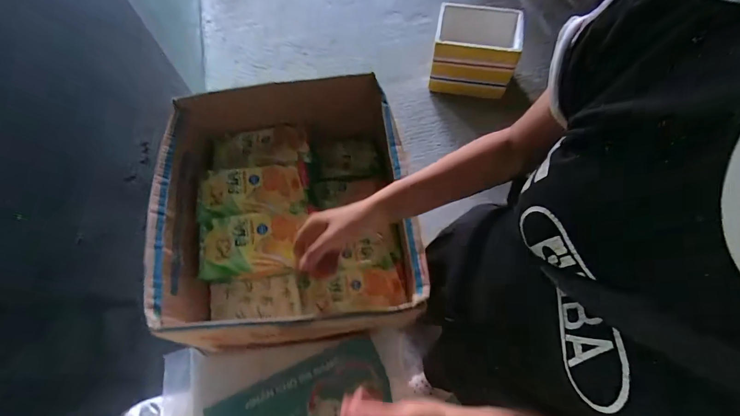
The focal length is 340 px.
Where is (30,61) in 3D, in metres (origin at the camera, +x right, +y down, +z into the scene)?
(-1.255, -0.542, 1.267)

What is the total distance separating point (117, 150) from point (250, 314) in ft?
4.983

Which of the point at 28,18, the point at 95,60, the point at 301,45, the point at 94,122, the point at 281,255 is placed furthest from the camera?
the point at 301,45

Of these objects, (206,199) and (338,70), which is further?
(338,70)

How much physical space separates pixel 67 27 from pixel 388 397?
64.14 inches

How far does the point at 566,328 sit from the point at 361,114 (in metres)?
0.545

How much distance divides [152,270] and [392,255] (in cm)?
40.4

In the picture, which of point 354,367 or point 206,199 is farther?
point 206,199

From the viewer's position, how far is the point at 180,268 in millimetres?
555

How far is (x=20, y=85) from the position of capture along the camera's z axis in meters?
1.298

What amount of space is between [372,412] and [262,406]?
0.933ft

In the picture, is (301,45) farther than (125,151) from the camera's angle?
Yes

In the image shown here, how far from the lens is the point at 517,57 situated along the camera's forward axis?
1591 millimetres

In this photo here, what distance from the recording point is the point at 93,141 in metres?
1.570

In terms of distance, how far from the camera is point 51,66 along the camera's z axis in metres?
1.312

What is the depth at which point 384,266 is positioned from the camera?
0.671 meters

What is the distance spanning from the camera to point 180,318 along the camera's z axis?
0.528 meters

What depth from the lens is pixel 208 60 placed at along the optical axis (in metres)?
1.736

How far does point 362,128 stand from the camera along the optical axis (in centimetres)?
71.3

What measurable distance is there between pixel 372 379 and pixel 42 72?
1.676 metres

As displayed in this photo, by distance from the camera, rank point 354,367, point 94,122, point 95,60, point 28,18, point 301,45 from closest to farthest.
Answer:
point 354,367 < point 28,18 < point 95,60 < point 94,122 < point 301,45

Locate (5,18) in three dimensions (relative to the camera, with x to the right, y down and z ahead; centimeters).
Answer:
(-122.8, -64.0, 115.4)

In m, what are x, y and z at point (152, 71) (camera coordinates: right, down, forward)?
(-0.937, -0.588, 1.475)
